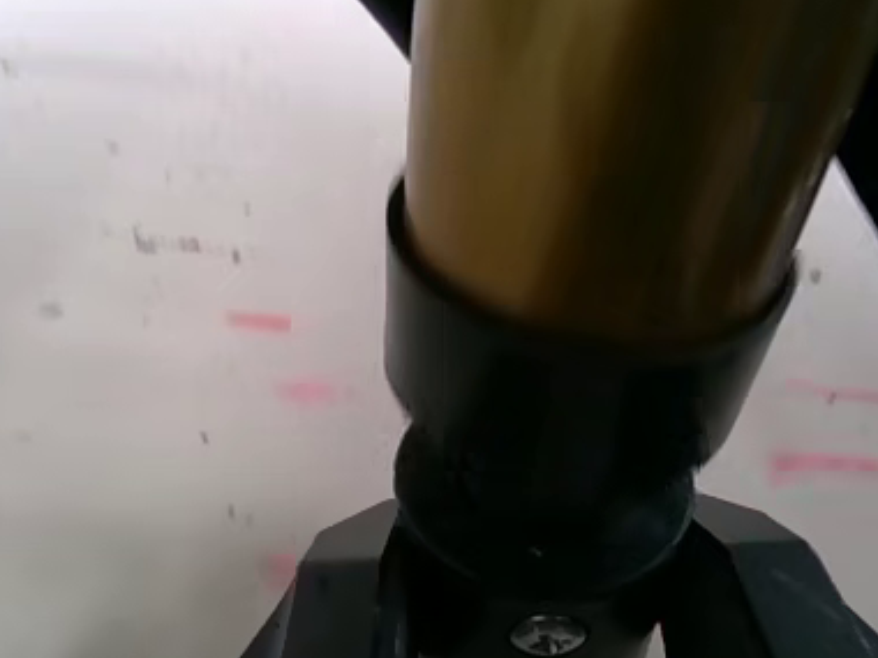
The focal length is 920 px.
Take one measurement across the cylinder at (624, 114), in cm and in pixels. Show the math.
True size ~ 2.8 cm
Edge pixels: (410, 114), (846, 114)
Size in pixels = 846 - 410 = 436 px
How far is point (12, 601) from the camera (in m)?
0.115
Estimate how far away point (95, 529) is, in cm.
12.4
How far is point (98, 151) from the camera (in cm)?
19.5
